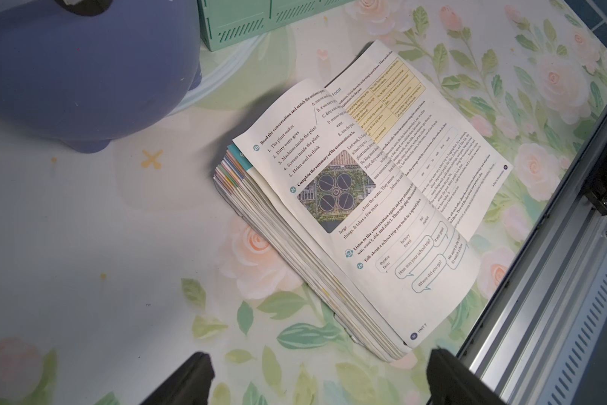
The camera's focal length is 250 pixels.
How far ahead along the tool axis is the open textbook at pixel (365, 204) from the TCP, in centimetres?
Depth-wise, along the approach, the open textbook at pixel (365, 204) lies in front of the fingers by 15.4 cm.

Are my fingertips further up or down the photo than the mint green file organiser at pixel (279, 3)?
The fingertips are further down in the photo.

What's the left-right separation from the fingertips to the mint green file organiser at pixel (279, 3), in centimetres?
The horizontal offset in the image from the tool tip to the mint green file organiser at pixel (279, 3) is 4.9 cm to the left.

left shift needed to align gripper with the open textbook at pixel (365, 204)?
no

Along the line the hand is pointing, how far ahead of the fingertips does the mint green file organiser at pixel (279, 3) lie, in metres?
Ignoring sideways offset, the mint green file organiser at pixel (279, 3) is ahead of the fingertips along the approach axis by 0.289 m.

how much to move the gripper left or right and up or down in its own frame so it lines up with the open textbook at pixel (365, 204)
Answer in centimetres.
The alignment correction needed for the open textbook at pixel (365, 204) in the end effector's frame is 4.1 cm to the right and 2.5 cm down.

